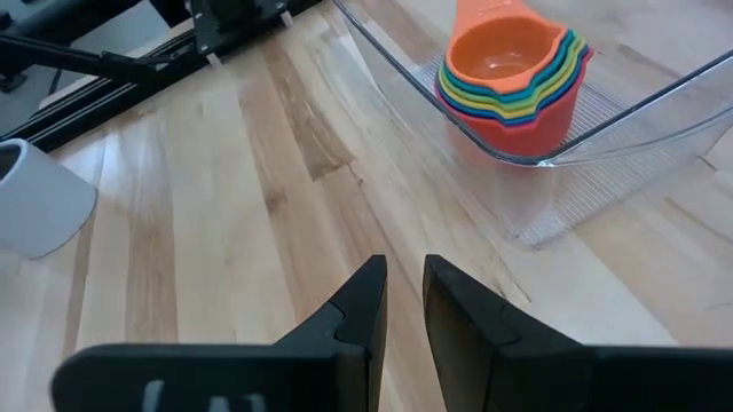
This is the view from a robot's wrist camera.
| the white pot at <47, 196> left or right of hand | left |
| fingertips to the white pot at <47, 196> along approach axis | 0.232 metres |
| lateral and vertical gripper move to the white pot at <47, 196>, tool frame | left 0.315 metres, down 0.056 metres |
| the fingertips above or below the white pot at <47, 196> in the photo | below |
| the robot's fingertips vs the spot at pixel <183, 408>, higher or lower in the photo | higher |
